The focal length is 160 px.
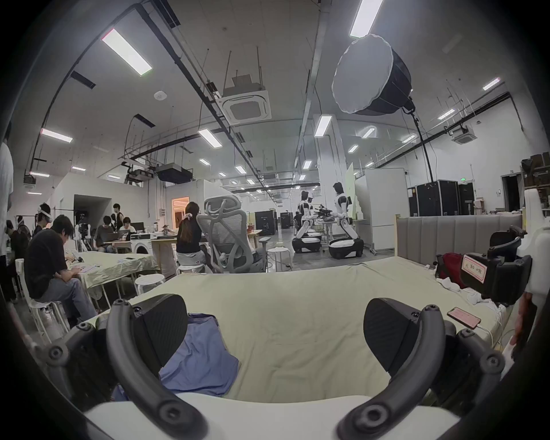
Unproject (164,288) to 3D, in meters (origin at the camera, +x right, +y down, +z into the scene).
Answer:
(-0.806, 0.492, 0.945)

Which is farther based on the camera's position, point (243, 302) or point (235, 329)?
point (243, 302)

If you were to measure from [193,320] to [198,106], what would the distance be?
20.076 feet

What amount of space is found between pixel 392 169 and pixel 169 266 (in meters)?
4.750

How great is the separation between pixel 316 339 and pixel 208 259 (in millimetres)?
1669

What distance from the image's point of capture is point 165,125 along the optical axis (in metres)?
4.808

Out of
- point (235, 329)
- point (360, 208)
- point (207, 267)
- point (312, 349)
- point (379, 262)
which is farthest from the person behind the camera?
point (360, 208)

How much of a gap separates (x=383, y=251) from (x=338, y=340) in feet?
10.426

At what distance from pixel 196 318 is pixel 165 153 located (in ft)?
26.539

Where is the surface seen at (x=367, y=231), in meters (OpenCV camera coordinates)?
(2.016, 0.243, 3.195)

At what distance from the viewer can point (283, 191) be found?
26.143 ft

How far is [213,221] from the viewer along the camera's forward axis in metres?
1.364

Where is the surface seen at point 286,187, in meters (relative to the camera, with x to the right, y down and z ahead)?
(0.517, -1.628, 7.862)

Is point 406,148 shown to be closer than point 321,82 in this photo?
No

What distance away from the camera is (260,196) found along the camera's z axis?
7.982 meters

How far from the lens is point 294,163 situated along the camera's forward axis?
7.932 m

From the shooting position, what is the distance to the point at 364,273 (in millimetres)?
976

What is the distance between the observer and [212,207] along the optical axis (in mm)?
1369

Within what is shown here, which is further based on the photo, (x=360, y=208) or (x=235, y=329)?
(x=360, y=208)

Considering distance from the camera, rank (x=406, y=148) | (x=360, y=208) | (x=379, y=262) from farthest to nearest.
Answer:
(x=406, y=148) → (x=360, y=208) → (x=379, y=262)

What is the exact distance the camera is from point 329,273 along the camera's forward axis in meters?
1.113

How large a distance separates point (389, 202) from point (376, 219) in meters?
0.472

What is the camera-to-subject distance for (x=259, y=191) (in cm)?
800.4
